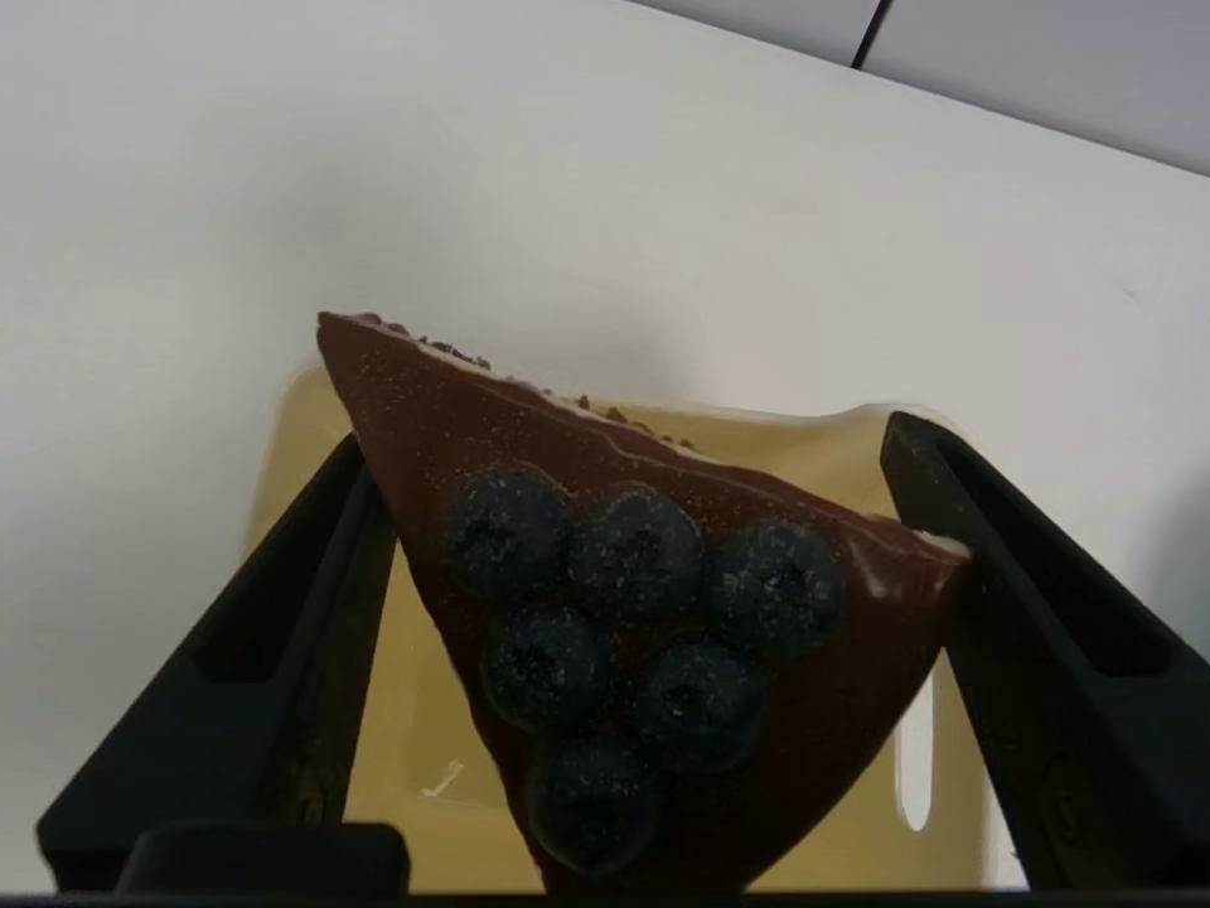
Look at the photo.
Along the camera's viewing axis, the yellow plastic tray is 238 millimeters out.
